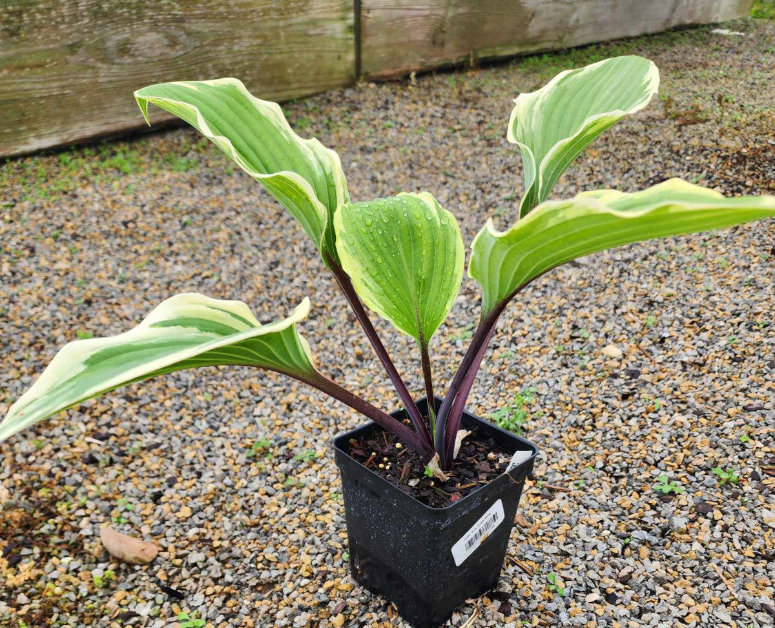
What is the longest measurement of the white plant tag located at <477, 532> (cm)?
5.8 centimetres, roughly.
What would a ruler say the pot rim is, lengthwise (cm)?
I'd say 14.3 centimetres.
